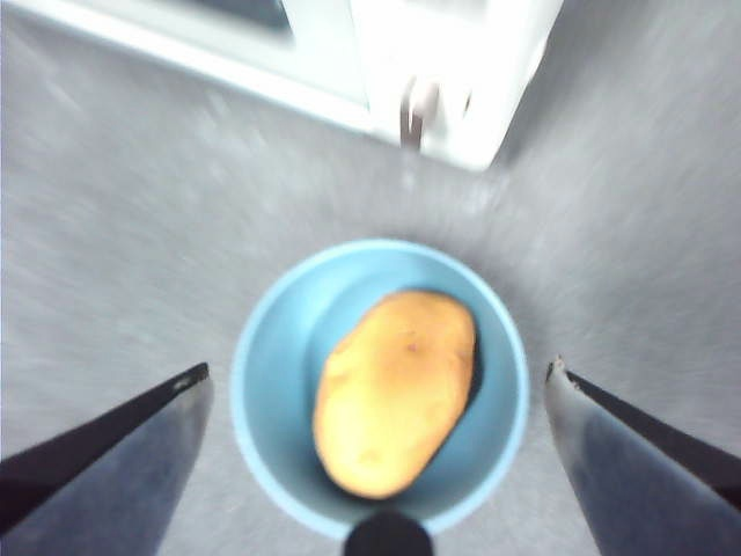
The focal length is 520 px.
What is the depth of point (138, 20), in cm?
28.6
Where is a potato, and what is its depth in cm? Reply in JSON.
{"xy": [395, 382], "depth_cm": 21.6}
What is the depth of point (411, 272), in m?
0.248
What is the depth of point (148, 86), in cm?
33.5
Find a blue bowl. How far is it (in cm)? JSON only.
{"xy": [320, 300], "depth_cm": 25.3}
